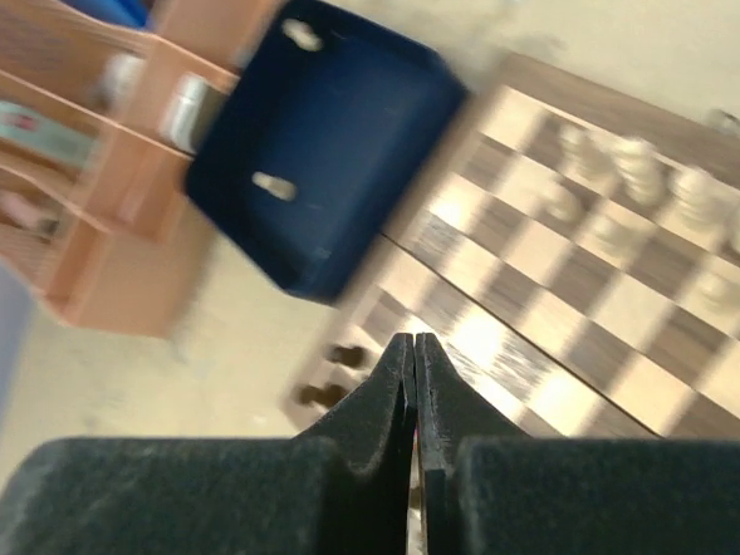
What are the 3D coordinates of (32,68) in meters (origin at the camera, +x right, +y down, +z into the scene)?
(-0.372, -0.232, 0.640)

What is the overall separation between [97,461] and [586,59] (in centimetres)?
37.2

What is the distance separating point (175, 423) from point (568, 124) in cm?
40.2

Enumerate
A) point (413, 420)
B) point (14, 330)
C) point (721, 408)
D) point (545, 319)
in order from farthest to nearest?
1. point (14, 330)
2. point (545, 319)
3. point (721, 408)
4. point (413, 420)

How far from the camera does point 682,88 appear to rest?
299mm

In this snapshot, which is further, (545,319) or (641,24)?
(641,24)

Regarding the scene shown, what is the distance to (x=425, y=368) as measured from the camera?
0.111 metres

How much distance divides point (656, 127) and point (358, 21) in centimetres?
22.4

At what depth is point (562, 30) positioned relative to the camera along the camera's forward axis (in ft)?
1.153

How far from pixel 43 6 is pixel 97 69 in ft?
0.325

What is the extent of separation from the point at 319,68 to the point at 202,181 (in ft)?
0.455

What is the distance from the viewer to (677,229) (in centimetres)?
26.3

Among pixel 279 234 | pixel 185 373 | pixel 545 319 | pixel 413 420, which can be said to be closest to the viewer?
pixel 413 420

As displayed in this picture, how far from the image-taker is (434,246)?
13.52 inches

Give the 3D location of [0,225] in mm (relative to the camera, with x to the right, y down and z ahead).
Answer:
(-414, -58, 651)

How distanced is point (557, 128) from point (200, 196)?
29.1cm

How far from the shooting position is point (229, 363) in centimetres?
46.7

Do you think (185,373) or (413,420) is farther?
(185,373)

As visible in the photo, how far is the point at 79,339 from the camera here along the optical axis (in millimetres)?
609

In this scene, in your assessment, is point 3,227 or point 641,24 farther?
point 3,227

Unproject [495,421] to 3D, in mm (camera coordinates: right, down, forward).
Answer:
(20, 23, 84)

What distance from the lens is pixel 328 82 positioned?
46.7 centimetres

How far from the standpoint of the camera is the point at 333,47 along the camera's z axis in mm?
473
